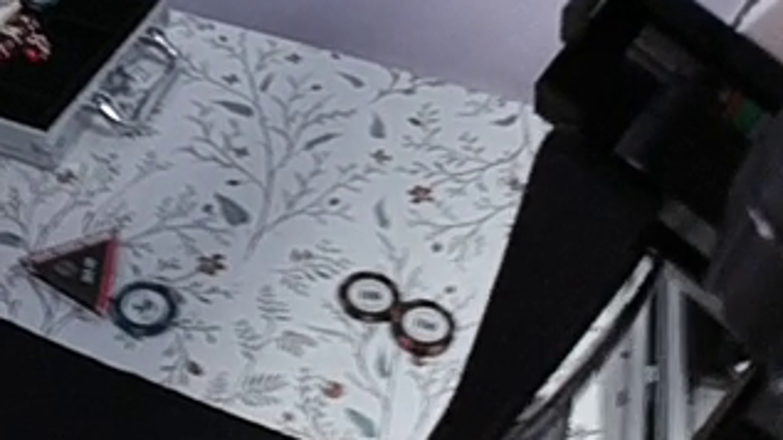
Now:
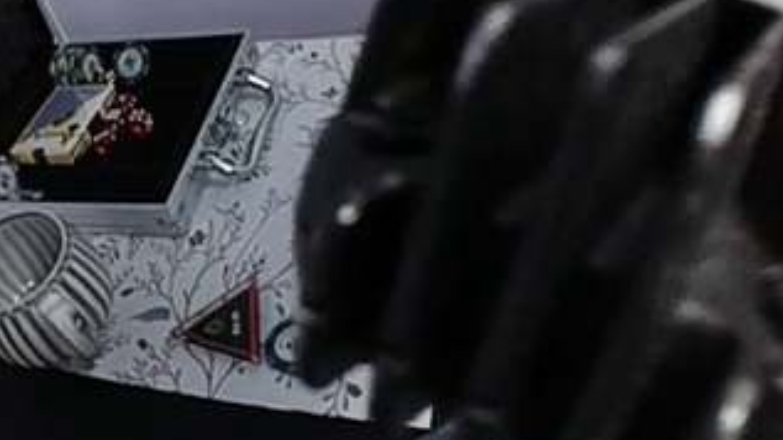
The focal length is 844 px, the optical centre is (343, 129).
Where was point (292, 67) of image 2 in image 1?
[199, 44]
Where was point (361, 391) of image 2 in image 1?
[201, 371]
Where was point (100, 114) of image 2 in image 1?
out of view
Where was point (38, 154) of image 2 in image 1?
out of view
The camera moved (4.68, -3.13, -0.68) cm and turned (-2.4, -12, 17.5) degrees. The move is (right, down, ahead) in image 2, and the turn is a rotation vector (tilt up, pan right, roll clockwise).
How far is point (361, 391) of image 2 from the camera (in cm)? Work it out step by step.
In image 1: (201, 371)
Lens distortion: too large to triangulate
Estimated depth ≈ 47.2 cm
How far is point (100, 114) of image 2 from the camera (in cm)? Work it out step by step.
In image 1: out of view, so can't triangulate
Estimated depth ≈ 69.9 cm
